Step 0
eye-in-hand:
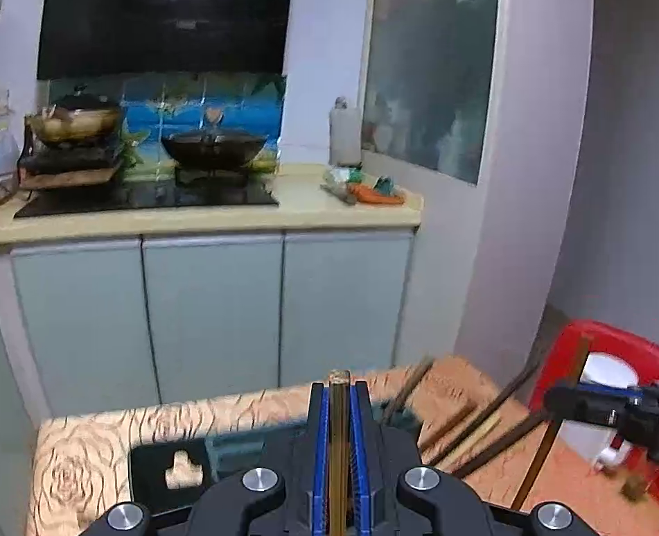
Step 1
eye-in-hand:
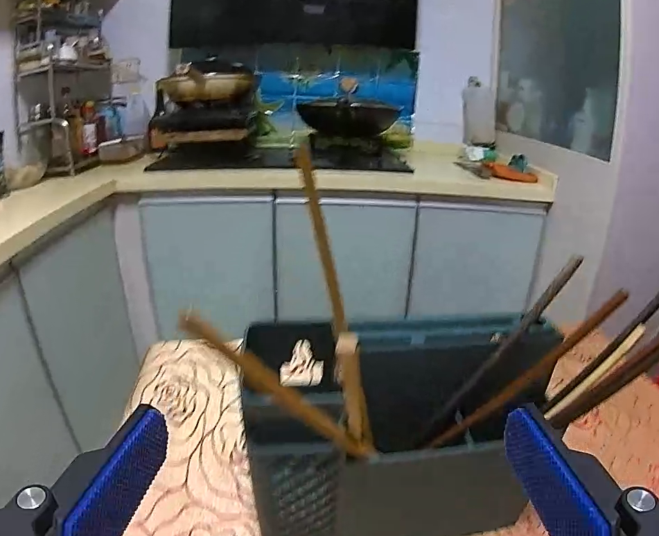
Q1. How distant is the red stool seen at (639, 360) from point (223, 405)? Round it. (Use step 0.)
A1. 85 centimetres.

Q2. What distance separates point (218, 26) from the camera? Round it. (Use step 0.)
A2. 121 centimetres.

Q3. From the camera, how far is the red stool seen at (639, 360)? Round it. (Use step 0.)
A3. 75 centimetres.

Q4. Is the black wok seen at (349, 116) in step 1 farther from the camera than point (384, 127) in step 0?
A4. No.

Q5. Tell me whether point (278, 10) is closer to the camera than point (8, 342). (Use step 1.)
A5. No.

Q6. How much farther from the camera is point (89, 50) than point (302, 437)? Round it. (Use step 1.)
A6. 93 centimetres.

